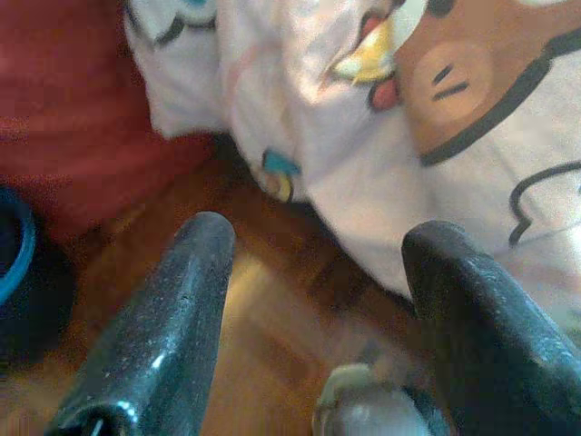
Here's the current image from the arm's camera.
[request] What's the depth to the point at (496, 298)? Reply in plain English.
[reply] Depth: 6.4 cm.
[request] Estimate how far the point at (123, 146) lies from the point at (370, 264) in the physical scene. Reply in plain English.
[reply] I'd say 36.2 cm.
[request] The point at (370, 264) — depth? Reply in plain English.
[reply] The camera is 33.6 cm from the point at (370, 264).
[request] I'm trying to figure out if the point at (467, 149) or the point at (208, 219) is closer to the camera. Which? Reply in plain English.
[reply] Pretty sure it's the point at (208, 219).
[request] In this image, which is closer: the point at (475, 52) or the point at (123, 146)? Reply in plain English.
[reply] I'd say the point at (475, 52).
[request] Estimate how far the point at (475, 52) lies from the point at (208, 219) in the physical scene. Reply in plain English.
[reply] Approximately 16.9 cm.
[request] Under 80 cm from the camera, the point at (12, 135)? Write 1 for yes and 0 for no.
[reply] 1
